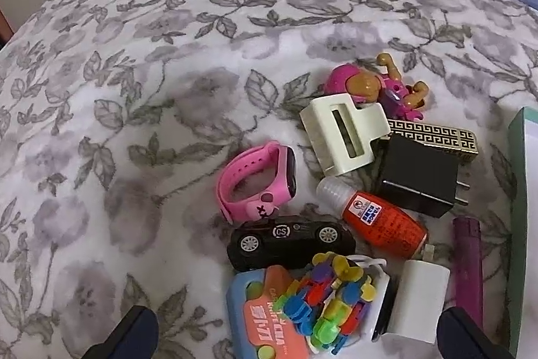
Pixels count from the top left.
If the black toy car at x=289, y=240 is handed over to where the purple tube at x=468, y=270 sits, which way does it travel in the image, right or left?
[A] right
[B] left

[A] right

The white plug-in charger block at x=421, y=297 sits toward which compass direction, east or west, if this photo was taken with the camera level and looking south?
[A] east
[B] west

[B] west

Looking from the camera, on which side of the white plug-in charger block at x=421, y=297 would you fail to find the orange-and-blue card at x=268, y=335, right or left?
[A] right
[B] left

[A] right

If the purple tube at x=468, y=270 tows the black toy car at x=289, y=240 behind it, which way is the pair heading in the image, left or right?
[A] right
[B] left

[A] right

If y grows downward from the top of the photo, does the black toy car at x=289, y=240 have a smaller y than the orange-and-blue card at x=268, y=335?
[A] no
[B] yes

[B] yes

